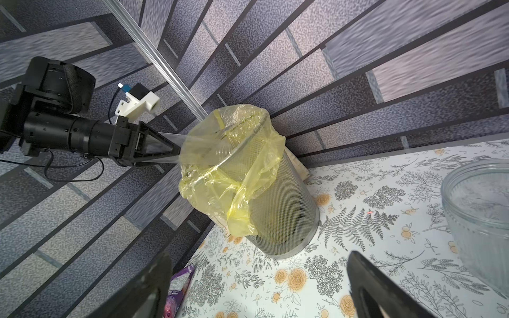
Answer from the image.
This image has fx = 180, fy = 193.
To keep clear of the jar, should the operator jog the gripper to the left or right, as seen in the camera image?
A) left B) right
A)
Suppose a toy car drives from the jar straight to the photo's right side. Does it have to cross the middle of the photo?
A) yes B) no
B)
